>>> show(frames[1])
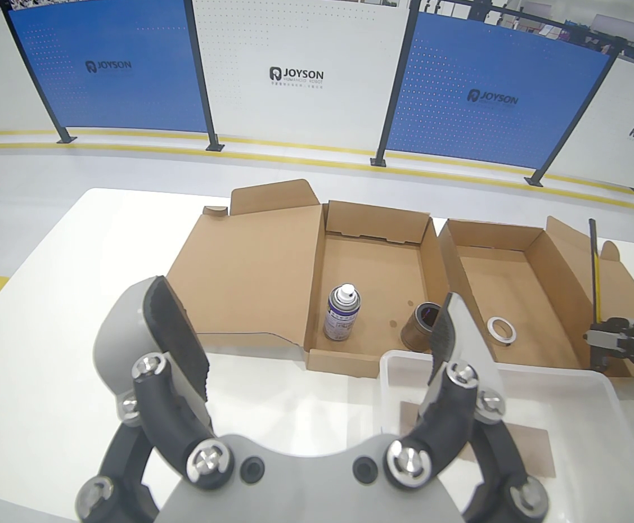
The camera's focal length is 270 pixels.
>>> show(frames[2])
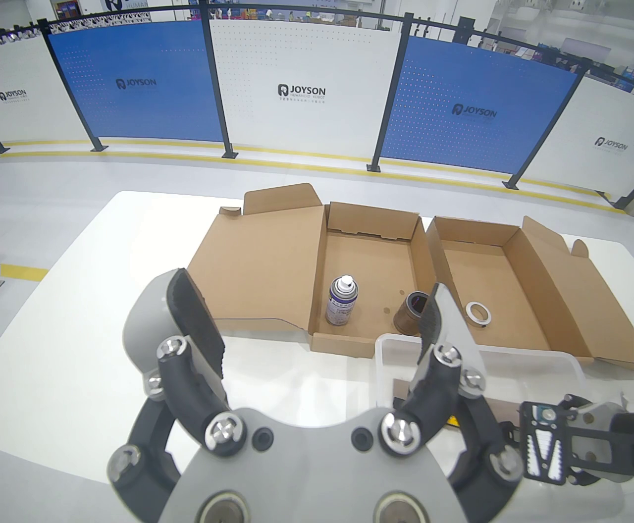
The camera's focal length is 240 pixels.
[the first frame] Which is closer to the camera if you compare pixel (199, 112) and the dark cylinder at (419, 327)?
the dark cylinder at (419, 327)
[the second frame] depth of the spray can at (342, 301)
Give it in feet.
1.2 feet
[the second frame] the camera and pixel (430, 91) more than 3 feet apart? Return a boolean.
true
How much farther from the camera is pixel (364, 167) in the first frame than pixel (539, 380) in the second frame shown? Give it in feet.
6.5 feet
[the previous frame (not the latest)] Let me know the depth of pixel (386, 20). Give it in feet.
5.9 feet
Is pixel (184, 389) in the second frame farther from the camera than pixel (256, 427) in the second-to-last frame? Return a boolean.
false
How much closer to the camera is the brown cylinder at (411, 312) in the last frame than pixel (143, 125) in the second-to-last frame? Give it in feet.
6.6 feet
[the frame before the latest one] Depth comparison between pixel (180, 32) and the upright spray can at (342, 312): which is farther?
pixel (180, 32)
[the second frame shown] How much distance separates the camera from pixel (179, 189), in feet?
6.6 feet
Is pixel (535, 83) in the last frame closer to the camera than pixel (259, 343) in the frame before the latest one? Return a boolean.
false
